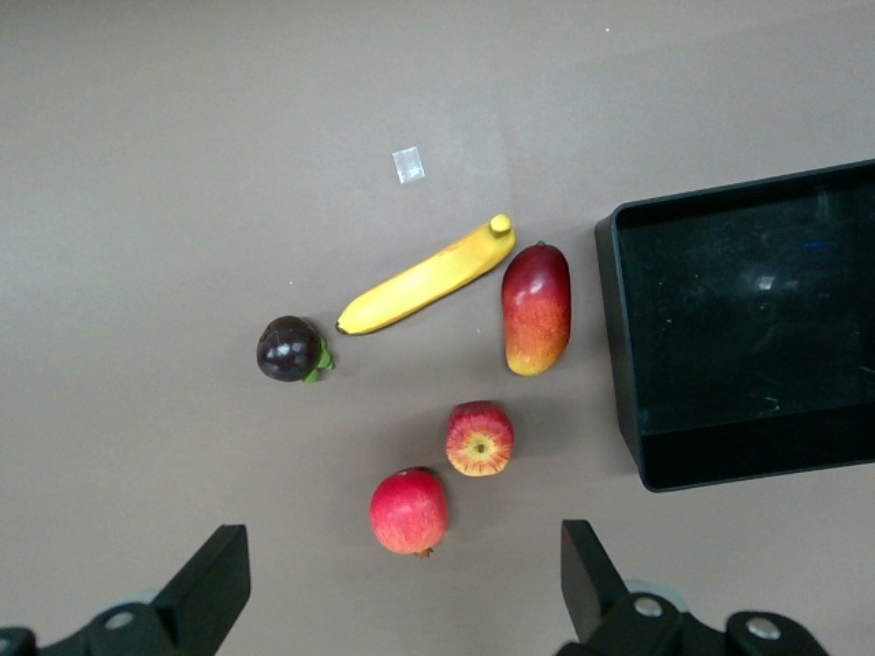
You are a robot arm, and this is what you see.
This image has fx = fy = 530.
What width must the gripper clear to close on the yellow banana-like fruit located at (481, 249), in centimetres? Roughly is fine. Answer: 4 centimetres.
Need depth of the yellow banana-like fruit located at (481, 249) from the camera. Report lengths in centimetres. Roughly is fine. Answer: 46 centimetres.
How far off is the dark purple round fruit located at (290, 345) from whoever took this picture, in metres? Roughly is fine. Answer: 0.48 metres.
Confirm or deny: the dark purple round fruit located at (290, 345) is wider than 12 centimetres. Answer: No.
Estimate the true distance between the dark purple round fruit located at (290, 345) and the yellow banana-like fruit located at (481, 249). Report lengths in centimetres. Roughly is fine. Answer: 19 centimetres.
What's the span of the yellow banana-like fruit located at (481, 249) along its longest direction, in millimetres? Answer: 186 millimetres.
